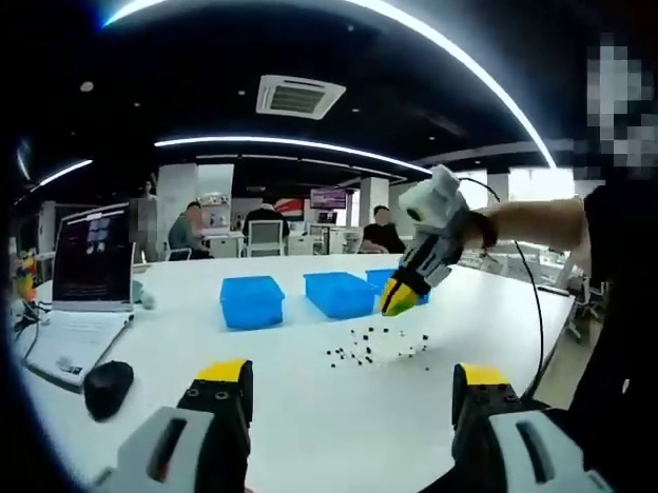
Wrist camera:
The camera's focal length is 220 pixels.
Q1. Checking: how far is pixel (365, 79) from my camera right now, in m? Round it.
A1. 1.9 m

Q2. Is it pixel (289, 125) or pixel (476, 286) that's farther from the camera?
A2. pixel (289, 125)

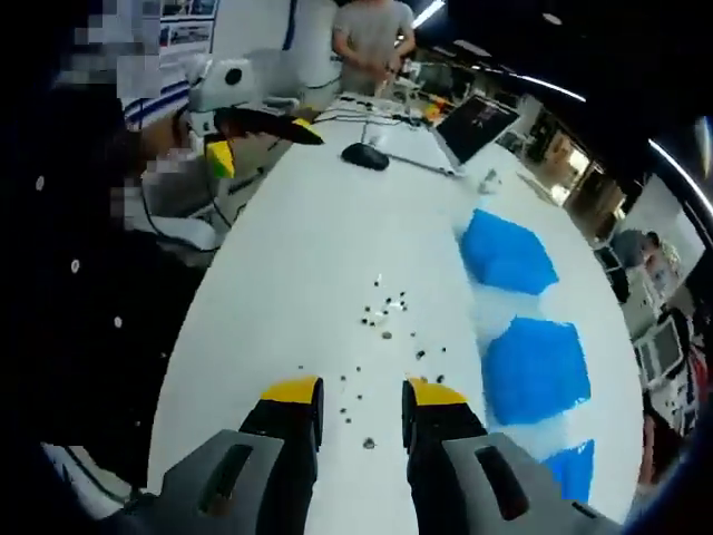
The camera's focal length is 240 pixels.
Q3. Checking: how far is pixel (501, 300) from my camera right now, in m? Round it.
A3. 0.3 m

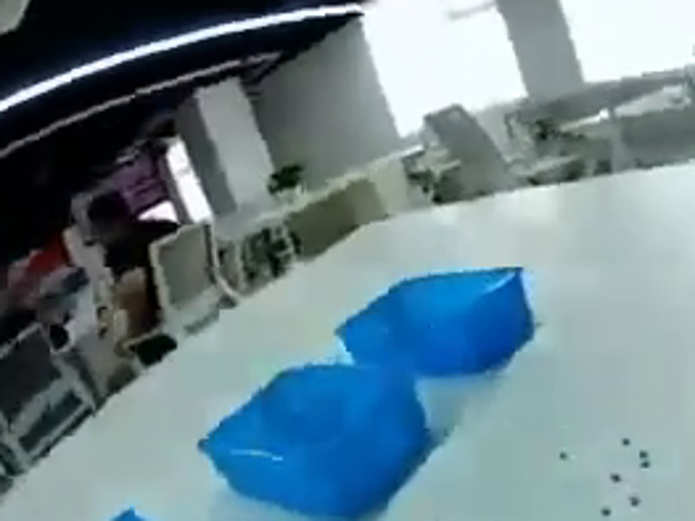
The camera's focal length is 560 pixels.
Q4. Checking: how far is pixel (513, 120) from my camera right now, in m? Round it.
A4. 4.8 m

